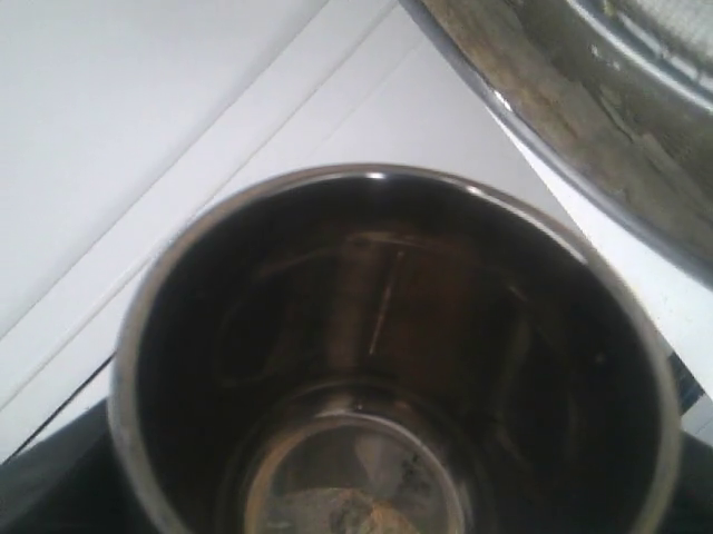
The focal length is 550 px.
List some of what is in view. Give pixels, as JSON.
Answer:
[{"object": "cup", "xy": [390, 356]}]

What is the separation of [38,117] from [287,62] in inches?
11.73

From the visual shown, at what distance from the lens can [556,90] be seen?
0.531 ft

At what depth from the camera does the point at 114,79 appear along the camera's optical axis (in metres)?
0.649

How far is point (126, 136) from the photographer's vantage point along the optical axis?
670 millimetres

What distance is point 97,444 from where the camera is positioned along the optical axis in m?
0.070

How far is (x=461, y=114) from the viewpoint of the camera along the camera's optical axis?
77.2cm

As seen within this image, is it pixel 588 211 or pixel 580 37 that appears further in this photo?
pixel 588 211

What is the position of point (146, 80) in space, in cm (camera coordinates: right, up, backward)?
(-24.9, 19.3, -65.9)

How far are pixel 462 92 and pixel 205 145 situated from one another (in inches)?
14.01

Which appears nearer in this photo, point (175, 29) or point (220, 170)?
point (175, 29)

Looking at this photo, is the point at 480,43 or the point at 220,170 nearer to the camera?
the point at 480,43

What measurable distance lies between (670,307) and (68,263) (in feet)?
2.152

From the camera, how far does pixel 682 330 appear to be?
15.79 inches

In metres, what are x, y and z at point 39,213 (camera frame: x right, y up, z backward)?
(-0.381, 0.035, -0.669)

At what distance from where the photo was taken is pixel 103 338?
2.402ft

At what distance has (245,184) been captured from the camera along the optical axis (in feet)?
2.375

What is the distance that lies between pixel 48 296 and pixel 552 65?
707mm
